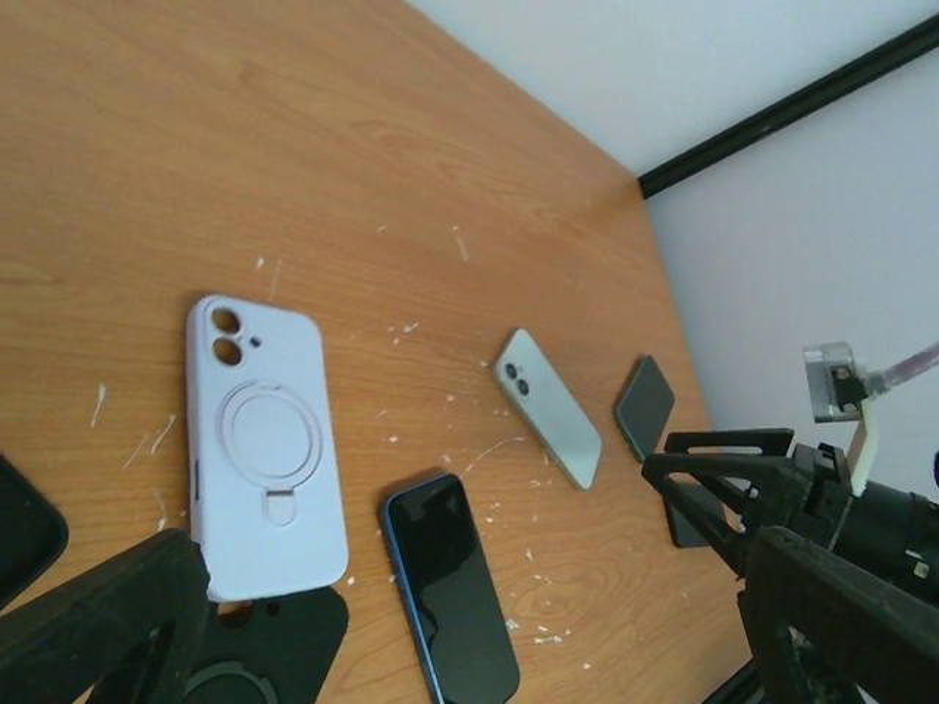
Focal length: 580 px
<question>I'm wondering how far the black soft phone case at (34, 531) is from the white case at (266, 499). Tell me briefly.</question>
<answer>Approximately 3.5 inches.</answer>
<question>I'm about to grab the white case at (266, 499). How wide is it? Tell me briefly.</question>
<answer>I'd estimate 3.0 inches.</answer>
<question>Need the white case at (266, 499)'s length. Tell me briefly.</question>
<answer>5.9 inches or so.</answer>
